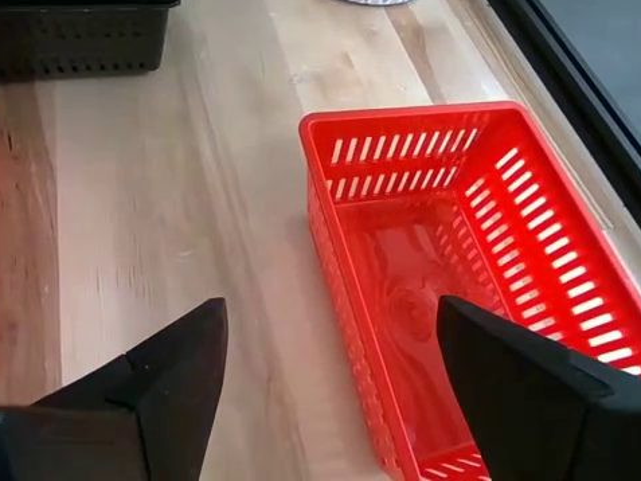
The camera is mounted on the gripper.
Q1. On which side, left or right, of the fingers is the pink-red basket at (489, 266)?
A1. Horizontally, the pink-red basket at (489, 266) is offset from the gripper to the right.

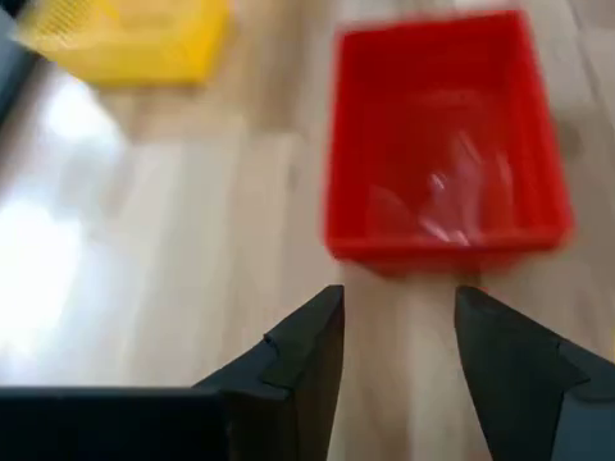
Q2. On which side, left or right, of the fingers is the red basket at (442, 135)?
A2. Horizontally, the red basket at (442, 135) is offset from the gripper to the right.

